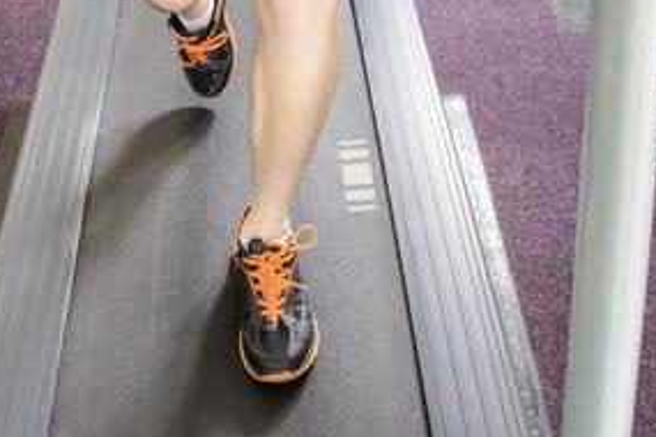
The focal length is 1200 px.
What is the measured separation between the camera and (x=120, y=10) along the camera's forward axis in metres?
2.38

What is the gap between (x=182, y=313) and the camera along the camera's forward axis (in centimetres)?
164

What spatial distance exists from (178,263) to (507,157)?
724 millimetres

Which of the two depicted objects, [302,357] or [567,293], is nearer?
[302,357]

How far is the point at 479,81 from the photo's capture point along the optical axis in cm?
242

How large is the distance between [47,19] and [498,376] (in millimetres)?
1481

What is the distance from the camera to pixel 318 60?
1.45 meters

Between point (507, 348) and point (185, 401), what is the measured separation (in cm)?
43

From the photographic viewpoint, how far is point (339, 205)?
72.9 inches

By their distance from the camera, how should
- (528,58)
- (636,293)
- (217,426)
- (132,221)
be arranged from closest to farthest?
1. (636,293)
2. (217,426)
3. (132,221)
4. (528,58)

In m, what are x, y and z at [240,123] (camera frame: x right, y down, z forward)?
(-0.15, -0.16, 2.06)

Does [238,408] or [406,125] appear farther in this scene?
[406,125]

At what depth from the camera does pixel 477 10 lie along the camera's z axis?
2680 millimetres

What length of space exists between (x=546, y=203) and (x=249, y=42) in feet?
2.02

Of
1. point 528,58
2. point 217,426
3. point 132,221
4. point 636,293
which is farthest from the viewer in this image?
point 528,58

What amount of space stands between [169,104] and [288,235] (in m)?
0.60

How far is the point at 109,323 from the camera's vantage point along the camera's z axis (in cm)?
162

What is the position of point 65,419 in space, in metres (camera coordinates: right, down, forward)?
(-0.32, 0.25, 1.46)

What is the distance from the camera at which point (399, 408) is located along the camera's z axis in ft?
4.90

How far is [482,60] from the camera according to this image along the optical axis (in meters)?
2.49

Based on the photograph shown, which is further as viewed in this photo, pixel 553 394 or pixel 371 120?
pixel 371 120

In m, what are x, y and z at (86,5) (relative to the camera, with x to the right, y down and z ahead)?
(-0.47, -0.41, 2.35)

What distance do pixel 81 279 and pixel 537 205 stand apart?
0.80m
